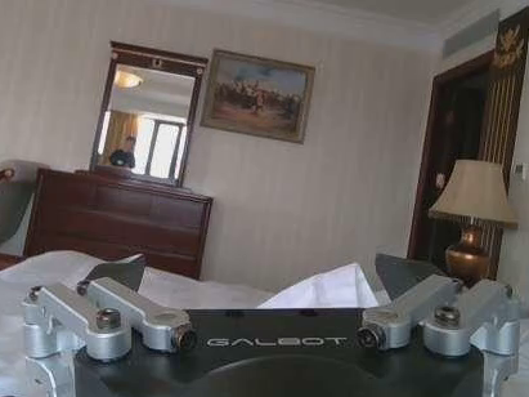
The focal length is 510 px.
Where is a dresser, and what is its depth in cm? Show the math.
Pixel: (104, 215)
Edges: (33, 208), (206, 232)
Size in pixels = sqrt((206 - 33)**2 + (232 - 208)**2) = 175 px
Physical size ~ 115.1 cm
Depth = focal length * physical size / size in pixels = 510 * 115.1 / 175 = 335.4 cm
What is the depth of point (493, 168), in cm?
262.6
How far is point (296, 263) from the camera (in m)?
3.881
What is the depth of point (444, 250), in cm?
365.2
